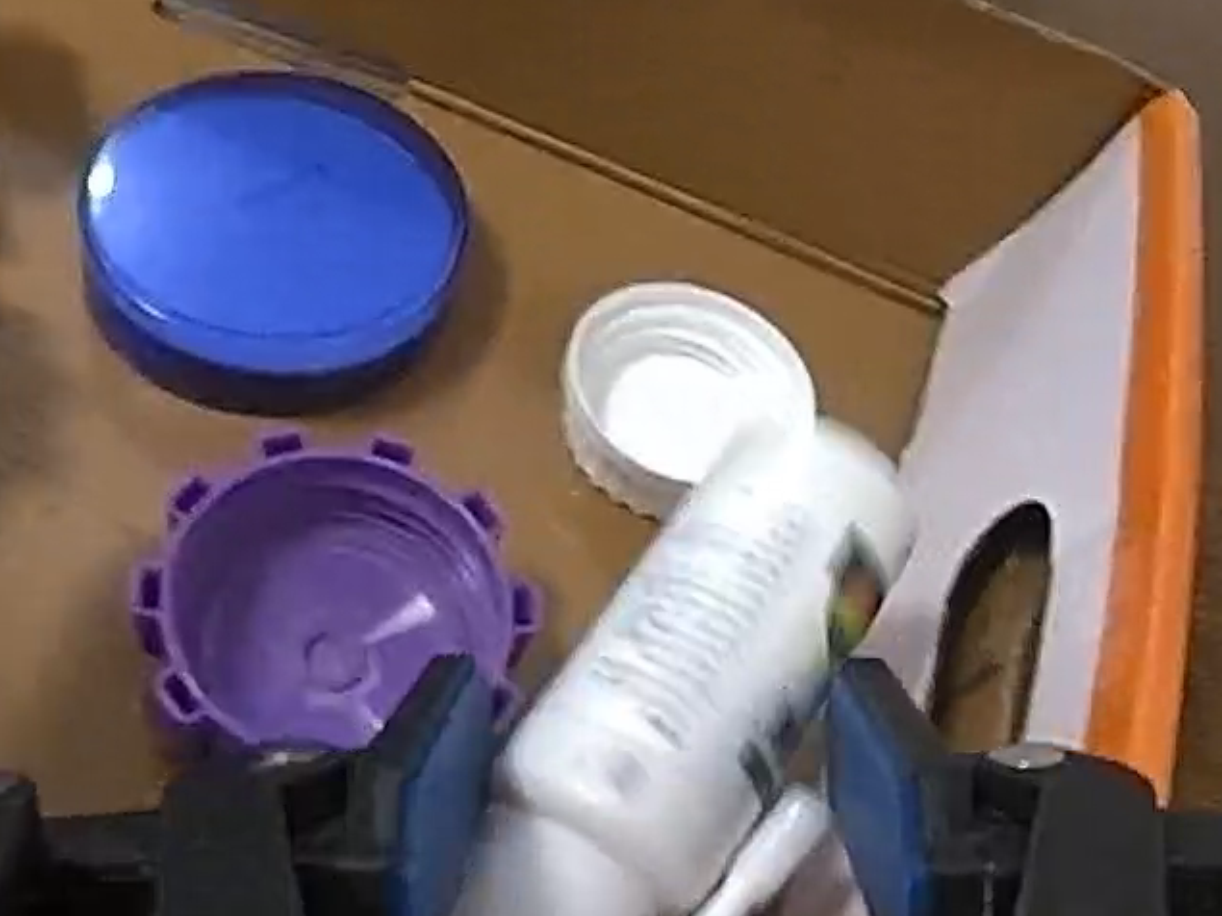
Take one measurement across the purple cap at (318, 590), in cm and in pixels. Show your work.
Actual size ≈ 5.5 cm
Edges: (134, 587), (536, 595)
Size in pixels = √((536 - 134)² + (595 - 587)²) = 402 px
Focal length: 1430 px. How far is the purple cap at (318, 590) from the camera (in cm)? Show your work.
Distance = focal length · actual size / size in pixels = 1430 · 5.5 / 402 = 19.6 cm
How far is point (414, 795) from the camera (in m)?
0.101
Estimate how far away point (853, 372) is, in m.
0.263
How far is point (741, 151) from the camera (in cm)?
26.6
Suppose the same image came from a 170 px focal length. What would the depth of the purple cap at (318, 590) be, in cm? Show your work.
Distance = focal length · actual size / size in pixels = 170 · 5.5 / 402 = 2.3 cm
